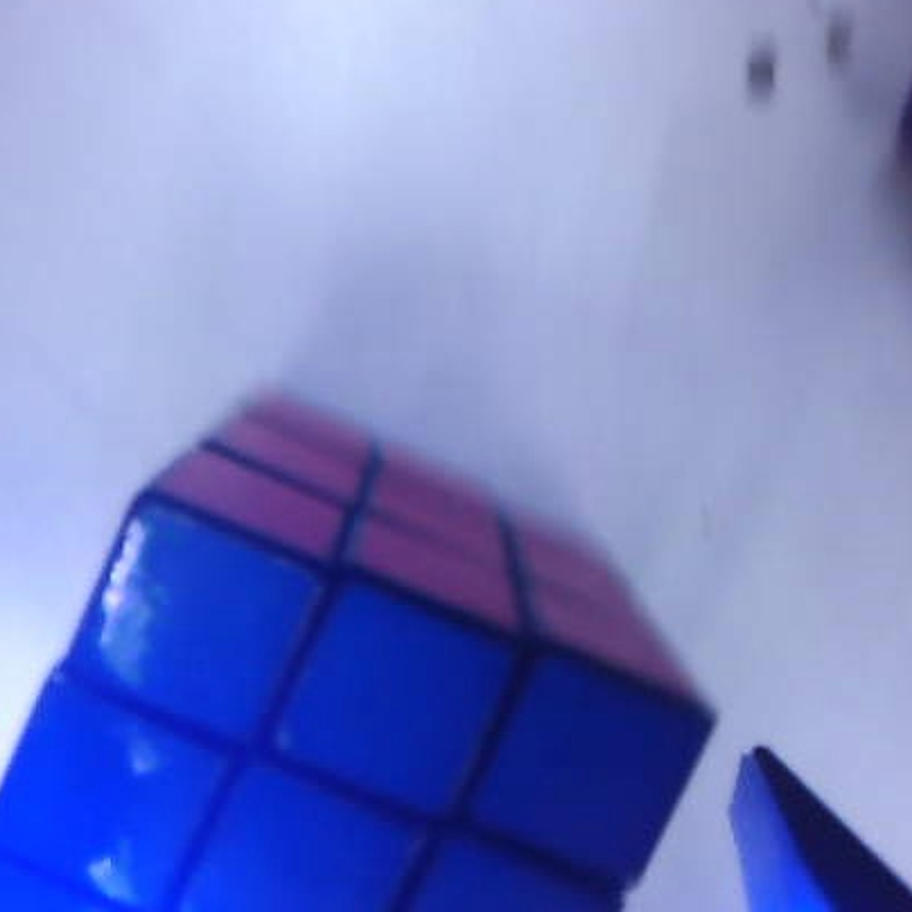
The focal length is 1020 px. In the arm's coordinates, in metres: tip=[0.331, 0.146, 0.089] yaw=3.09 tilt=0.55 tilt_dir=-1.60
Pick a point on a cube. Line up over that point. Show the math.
Cube: pixel (353, 685)
Going straight down, the gripper lands at: (343, 766)
Gap right in the picture: about 0.002 m
Gap up in the picture: about 0.009 m
Picture right, in the arm's axes = (cos(yaw), sin(yaw)) = (cos(3.09), sin(3.09)) = (-0.999, 0.052)
Picture up, in the arm's axes = (-sin(yaw), cos(yaw)) = (-0.052, -0.999)
Move = gap right * picture right + gap up * picture up = 0.002 * (-0.999, 0.052) + 0.009 * (-0.052, -0.999) = (-0.002, -0.009) m
Target = tip + move = (0.331, 0.146) + (-0.002, -0.009) = (0.329, 0.137) m
Length of the move = sqrt((-0.002)^2 + (-0.009)^2) = 0.009 m
Lined up before the move (within 0.02 m)? 0.009 < 0.02, so yes
